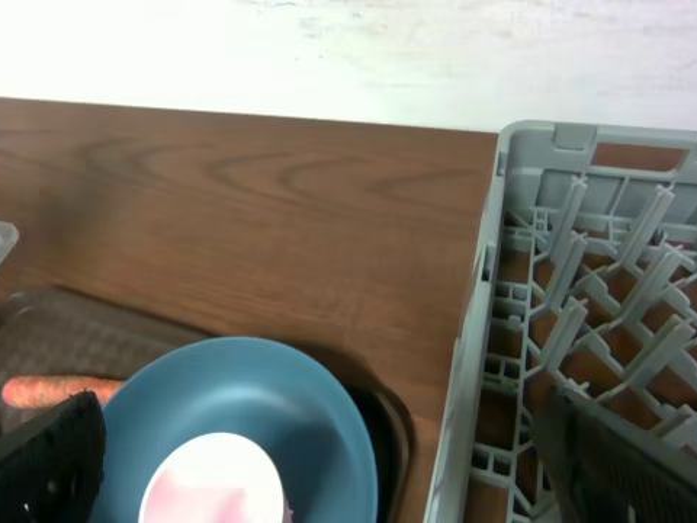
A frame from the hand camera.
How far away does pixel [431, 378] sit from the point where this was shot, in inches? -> 14.2 in.
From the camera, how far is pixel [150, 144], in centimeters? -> 58.4 cm.
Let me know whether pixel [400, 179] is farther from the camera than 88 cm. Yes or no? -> No.
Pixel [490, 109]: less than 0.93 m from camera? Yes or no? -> Yes.
